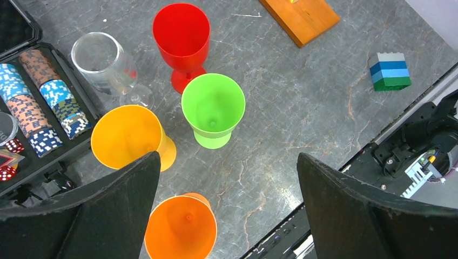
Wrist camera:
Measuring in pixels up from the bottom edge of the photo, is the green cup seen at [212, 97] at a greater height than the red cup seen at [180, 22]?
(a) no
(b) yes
a

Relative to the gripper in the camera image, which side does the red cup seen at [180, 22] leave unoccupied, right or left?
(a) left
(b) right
b

